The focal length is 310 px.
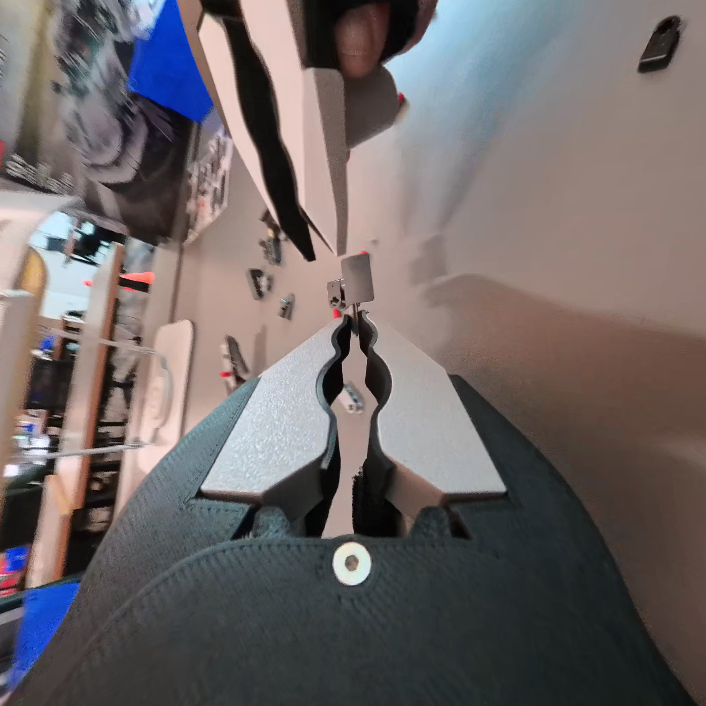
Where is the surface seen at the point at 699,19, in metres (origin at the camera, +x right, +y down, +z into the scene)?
(0.131, -0.127, 0.114)

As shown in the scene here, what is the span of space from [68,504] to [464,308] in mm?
1950

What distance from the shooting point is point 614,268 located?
4.82 inches

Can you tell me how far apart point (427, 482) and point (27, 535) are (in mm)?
4151

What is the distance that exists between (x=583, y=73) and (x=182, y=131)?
25.74 inches

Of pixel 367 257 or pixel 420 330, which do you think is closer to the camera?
pixel 367 257

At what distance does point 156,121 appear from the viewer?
0.53m

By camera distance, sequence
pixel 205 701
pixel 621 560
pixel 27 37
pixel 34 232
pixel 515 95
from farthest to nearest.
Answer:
pixel 27 37 > pixel 34 232 > pixel 515 95 > pixel 621 560 > pixel 205 701

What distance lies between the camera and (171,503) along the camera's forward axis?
0.06m

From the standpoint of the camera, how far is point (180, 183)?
22.55 inches

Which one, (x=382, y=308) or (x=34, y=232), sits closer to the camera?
(x=382, y=308)

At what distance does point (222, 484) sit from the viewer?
0.215 feet

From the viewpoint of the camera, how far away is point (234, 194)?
393 mm

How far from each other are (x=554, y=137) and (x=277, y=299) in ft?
0.75

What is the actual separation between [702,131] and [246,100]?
17.5 centimetres

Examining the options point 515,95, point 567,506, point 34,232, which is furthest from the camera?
point 34,232

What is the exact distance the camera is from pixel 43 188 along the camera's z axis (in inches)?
17.78

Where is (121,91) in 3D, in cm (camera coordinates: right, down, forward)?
(-36.9, -42.0, 49.3)

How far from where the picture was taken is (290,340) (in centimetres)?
26.8

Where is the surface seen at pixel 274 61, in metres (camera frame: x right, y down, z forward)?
(-0.027, -0.101, 0.106)

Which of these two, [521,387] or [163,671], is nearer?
[163,671]

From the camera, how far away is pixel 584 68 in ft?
0.46

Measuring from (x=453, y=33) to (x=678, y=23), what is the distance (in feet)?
0.41
